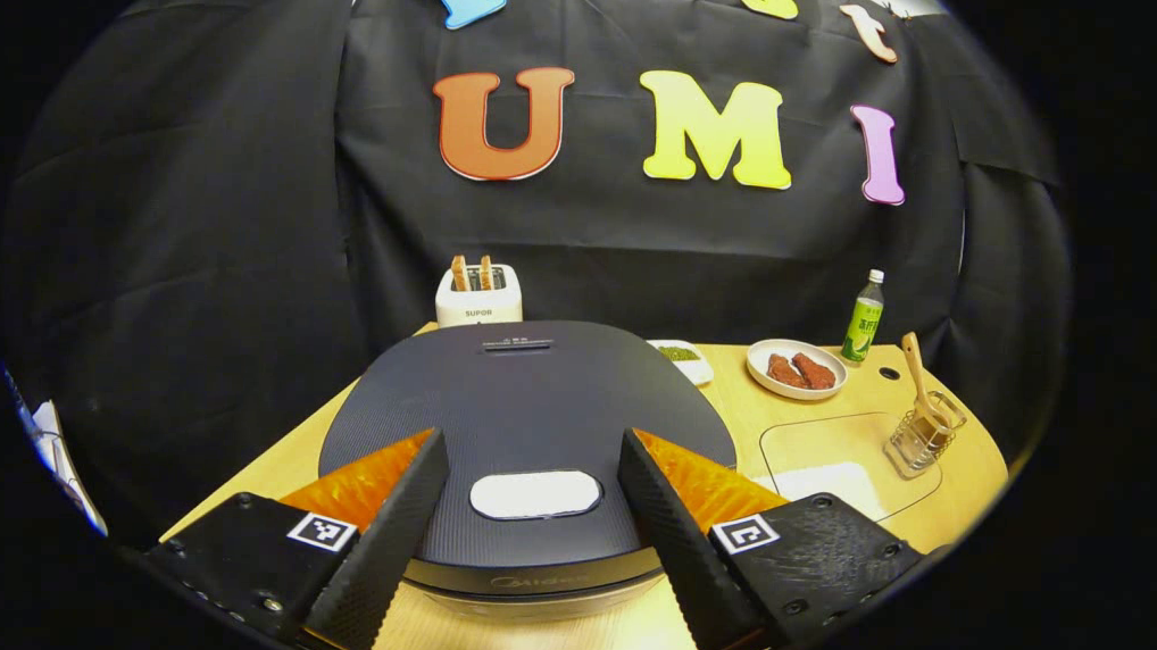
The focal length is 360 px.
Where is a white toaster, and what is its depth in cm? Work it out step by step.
Location: (479, 298)
Edges: (436, 297), (521, 291)
Span in the image = sqrt((521 - 436)^2 + (297 - 291)^2) = 85 px
True span ≈ 12.1 cm
Distance from the camera = focal length * true span / span in the image = 360 * 12.1 / 85 = 51.2 cm
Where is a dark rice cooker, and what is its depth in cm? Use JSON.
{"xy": [529, 393], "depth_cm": 20.1}
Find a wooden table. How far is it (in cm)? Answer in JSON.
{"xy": [846, 405], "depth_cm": 40.0}
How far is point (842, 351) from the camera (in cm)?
51.7
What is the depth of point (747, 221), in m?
0.65
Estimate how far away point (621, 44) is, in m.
0.58
